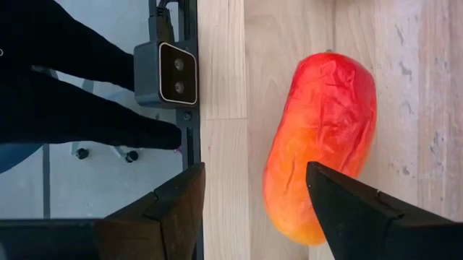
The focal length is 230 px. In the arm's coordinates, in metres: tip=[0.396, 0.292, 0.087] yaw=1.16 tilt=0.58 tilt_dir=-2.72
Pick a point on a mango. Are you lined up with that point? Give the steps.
Mango: pixel (322, 144)
Where the gripper would land: (274, 165)
Offset right in the image ≈ 0.026 m
Offset up in the image ≈ 0.012 m
Image right, in the arm's axes = (cos(yaw), sin(yaw)) = (cos(1.16), sin(1.16)) = (0.399, 0.917)
Image up, in the arm's axes = (-sin(yaw), cos(yaw)) = (-0.917, 0.399)
Move = offset right × image right + offset up × image up = 0.026 × (0.399, 0.917) + 0.012 × (-0.917, 0.399) = (-0.001, 0.029) m
New position = tip + move = (0.396, 0.292) + (-0.001, 0.029) = (0.395, 0.321) m
Distance to move = √((-0.001)² + 0.029²) = 0.029 m
Lined up (within 0.02 m)? 0.029 ≥ 0.02, so no
